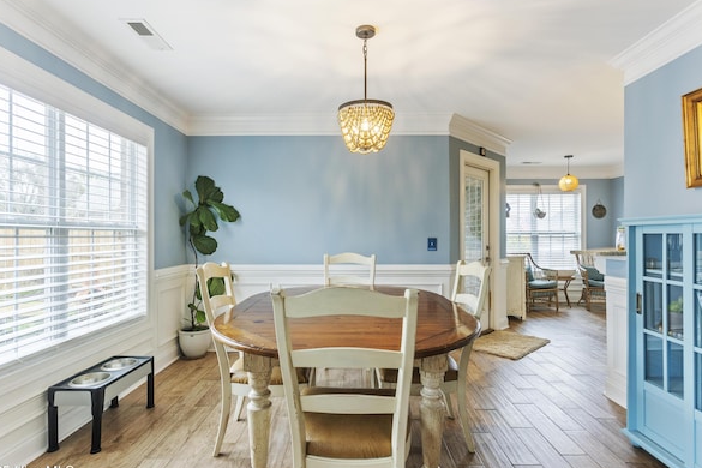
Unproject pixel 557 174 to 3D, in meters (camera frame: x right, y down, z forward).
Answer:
(3.83, -1.10, 7.13)

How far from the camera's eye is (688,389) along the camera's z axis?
5.93 ft

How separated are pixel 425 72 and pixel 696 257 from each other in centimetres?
206

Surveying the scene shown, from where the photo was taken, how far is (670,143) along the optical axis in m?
2.36

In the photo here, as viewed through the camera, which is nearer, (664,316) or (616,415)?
(664,316)

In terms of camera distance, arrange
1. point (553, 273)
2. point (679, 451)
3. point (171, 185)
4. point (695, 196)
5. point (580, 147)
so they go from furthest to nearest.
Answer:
point (553, 273), point (580, 147), point (171, 185), point (695, 196), point (679, 451)

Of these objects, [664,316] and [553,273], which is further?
[553,273]

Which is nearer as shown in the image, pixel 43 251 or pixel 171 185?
pixel 43 251

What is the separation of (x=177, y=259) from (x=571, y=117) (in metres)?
4.36

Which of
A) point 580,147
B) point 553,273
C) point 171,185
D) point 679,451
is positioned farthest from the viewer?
point 553,273

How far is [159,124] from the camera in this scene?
11.5 feet

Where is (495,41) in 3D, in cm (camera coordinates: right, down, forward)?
(92, -123, 247)

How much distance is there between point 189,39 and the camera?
2.46 metres

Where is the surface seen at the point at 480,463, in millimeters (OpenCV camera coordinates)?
(686, 1216, 2018)

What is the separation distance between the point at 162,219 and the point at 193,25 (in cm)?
185

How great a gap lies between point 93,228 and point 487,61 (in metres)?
3.00

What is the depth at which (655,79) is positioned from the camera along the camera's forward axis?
2.47 meters

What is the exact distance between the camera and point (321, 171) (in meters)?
4.04

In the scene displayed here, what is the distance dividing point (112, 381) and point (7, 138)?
141 centimetres

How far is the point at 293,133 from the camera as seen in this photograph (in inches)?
159

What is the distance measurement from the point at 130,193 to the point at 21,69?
4.01ft

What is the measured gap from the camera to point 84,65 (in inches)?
99.6

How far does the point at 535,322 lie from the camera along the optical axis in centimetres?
536
